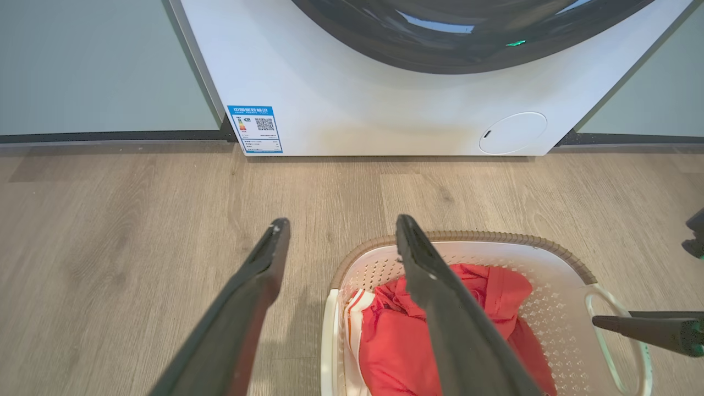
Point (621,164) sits 58.6 cm from the camera.
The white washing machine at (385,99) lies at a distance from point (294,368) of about 39.2 cm.
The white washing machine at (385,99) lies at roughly 39.1 cm from the camera.
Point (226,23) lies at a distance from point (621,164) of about 81.7 cm.
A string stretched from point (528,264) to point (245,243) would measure 40.3 cm.
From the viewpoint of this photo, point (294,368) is 35.4 cm away.
